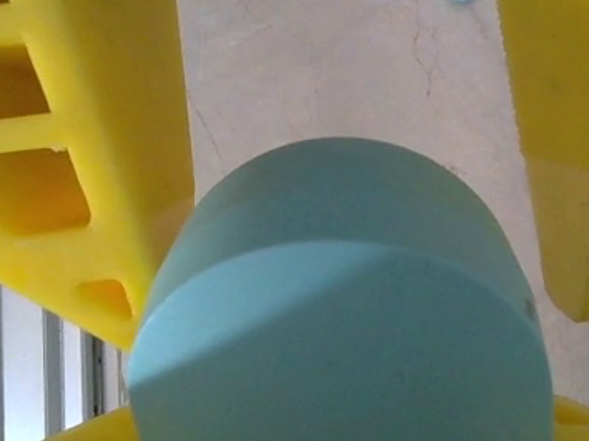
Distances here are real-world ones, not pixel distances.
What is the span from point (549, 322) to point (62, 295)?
0.279m

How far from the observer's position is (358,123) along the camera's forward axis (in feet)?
1.040

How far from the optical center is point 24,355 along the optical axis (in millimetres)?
331

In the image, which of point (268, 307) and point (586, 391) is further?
point (586, 391)

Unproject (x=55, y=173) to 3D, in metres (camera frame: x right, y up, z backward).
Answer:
(-0.026, 0.005, -0.074)

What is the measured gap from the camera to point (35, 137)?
6.5 centimetres

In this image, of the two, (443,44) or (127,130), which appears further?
(443,44)

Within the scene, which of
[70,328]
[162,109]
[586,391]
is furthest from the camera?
[70,328]

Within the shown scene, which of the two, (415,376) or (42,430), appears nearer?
(415,376)

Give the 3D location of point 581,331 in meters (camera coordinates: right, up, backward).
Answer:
(0.138, -0.053, -0.306)

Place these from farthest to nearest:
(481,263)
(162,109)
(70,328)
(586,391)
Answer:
(70,328), (586,391), (162,109), (481,263)

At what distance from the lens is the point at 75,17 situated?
61 mm

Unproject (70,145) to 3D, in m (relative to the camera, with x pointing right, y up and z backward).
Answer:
(-0.022, 0.007, -0.065)

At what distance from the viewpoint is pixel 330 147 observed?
0.216ft

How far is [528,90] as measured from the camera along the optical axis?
0.079m

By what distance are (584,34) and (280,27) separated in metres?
0.272

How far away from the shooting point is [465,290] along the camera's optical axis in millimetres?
52

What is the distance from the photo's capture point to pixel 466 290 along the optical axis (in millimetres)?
52

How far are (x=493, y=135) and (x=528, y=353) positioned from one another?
27.2cm

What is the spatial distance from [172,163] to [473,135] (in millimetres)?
254

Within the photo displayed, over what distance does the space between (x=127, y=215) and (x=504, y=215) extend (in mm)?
268

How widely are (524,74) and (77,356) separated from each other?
0.961 feet

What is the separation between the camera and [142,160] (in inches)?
2.85
